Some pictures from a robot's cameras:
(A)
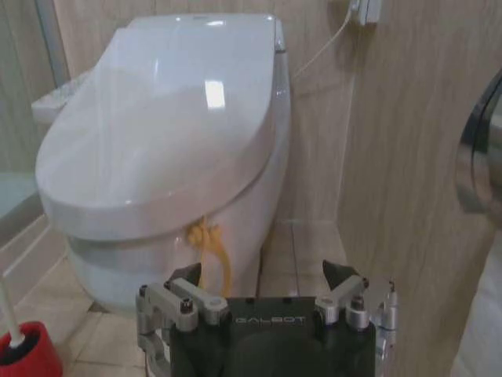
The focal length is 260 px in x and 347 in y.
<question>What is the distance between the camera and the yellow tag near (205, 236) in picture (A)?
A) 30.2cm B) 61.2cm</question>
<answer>A) 30.2cm</answer>
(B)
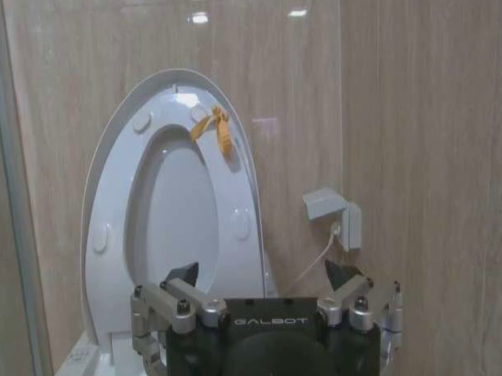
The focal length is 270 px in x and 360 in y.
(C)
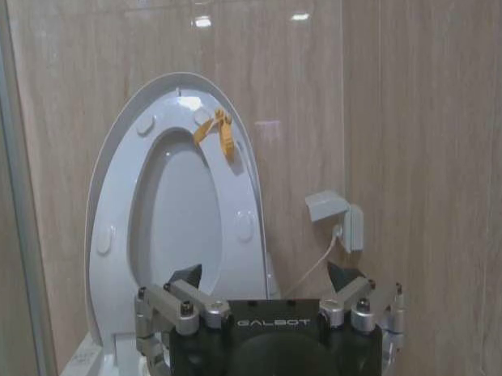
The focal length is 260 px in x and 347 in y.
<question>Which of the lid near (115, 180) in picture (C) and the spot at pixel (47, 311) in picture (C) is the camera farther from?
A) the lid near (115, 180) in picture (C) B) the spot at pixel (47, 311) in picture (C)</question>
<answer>B) the spot at pixel (47, 311) in picture (C)</answer>
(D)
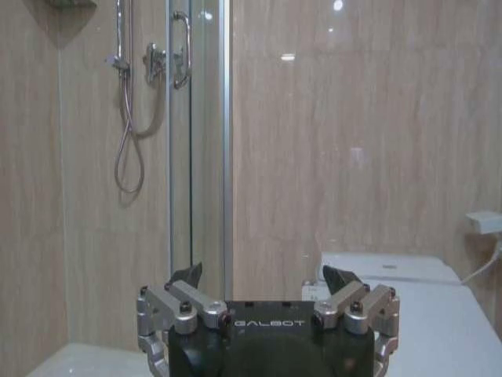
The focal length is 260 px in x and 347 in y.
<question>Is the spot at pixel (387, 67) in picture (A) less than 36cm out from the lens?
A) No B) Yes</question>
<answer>A) No</answer>
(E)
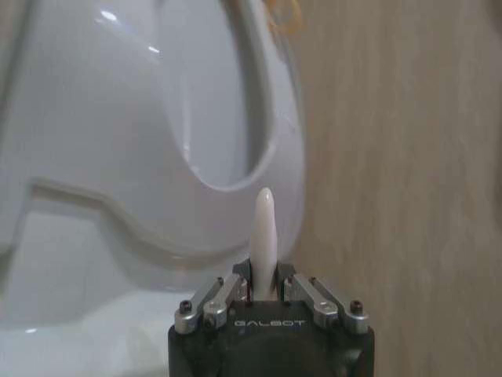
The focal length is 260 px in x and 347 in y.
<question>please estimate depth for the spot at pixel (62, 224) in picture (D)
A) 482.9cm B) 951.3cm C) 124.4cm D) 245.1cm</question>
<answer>C) 124.4cm</answer>
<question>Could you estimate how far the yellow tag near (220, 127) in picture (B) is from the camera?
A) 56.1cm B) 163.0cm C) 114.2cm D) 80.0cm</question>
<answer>A) 56.1cm</answer>
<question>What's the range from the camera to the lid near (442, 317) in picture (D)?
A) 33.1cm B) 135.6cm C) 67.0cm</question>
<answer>C) 67.0cm</answer>
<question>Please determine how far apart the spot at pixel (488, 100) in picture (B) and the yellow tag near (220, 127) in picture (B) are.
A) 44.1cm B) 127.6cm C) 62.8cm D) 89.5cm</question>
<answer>A) 44.1cm</answer>
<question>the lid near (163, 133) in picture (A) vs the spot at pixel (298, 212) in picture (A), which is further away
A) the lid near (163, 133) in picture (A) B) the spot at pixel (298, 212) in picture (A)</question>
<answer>B) the spot at pixel (298, 212) in picture (A)</answer>
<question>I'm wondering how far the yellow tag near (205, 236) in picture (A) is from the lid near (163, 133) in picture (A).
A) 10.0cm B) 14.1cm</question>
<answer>B) 14.1cm</answer>
